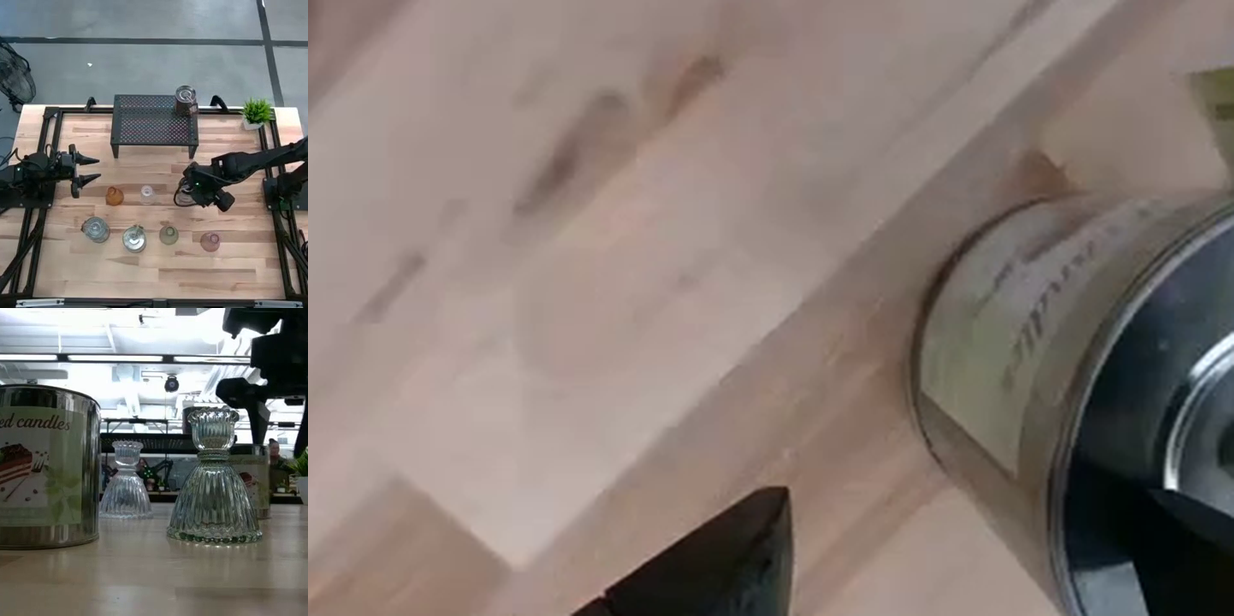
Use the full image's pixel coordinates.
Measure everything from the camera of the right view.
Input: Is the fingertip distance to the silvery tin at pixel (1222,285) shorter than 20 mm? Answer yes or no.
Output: no
